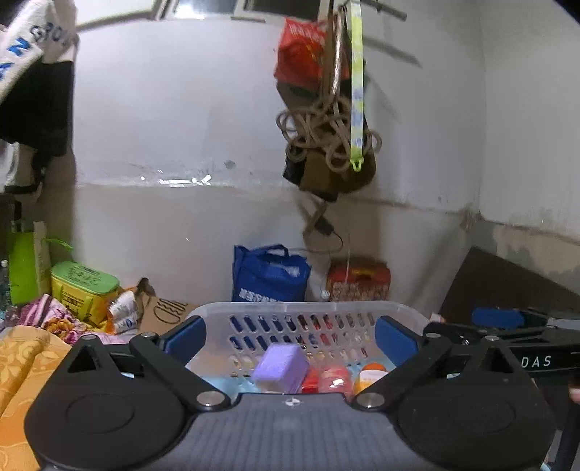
Prompt: Please compute the straight-line distance between the spot at pixel [311, 243] and the red wrapped packet at [335, 377]. (Unit: millimetres) A rough figure will do. Tell me briefly.
Response: Somewhere around 778 millimetres.

Prompt: Find the real distance, not the image one, between the translucent white slotted basket at [308, 312] and the blue tote bag at [270, 274]. (Unit: millimetres) A rough figure will do. Tell me briefly.
Response: About 553 millimetres.

Prompt: How far does the camera sit from the green lidded tub at [83, 290] in millimetres? A rough figure will do. Tell me briefly.
Response: The green lidded tub at [83, 290] sits about 730 millimetres away.

Prompt: If you stretched a string from the spot at pixel [288, 219] straight to the red gift box at [359, 279], how long would it be in millimetres? A rough figure will do. Tell me briefly.
Response: About 372 millimetres apart.

Prompt: What's the distance between the green lidded tub at [83, 290] and the orange-and-white bottle at [372, 372] in millimetres? A rough figure will do. Tell me briefly.
Response: Roughly 924 millimetres in a straight line.

